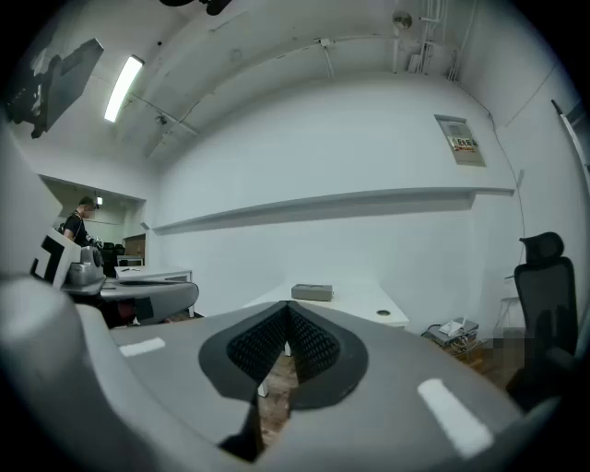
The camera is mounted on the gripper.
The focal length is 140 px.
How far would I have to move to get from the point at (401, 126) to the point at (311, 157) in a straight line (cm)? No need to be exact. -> 88 centimeters.
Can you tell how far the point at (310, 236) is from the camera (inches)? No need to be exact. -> 48 inches.
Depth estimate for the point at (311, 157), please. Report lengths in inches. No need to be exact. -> 44 inches.
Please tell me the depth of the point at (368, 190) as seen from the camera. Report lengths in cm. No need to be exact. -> 94 centimeters.
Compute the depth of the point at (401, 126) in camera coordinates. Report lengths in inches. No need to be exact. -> 34 inches.
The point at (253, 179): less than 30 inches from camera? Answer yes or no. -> No.
